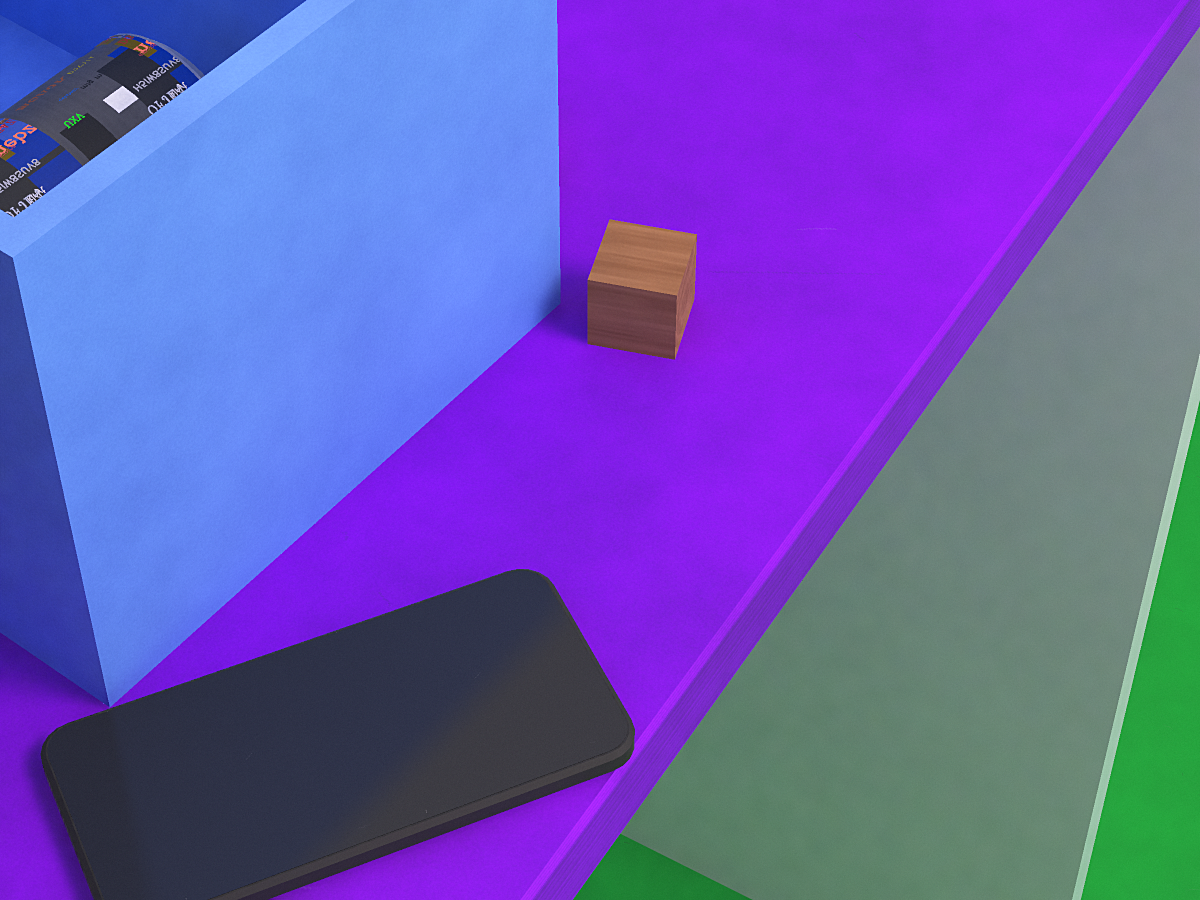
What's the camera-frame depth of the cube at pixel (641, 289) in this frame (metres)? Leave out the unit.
0.822

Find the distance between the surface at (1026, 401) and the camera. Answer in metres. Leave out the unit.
1.278

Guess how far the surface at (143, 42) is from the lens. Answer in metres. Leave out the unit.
0.836

